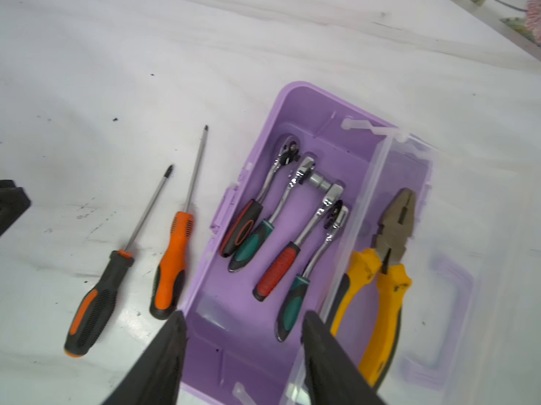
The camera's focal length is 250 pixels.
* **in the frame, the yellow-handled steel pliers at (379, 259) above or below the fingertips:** above
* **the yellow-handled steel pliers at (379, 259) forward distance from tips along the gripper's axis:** 8.4 cm
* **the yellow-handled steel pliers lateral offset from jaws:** right by 10.9 cm
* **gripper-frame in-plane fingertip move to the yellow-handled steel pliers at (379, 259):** right by 10.9 cm and down by 4.5 cm
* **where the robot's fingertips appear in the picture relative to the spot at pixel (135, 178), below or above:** below
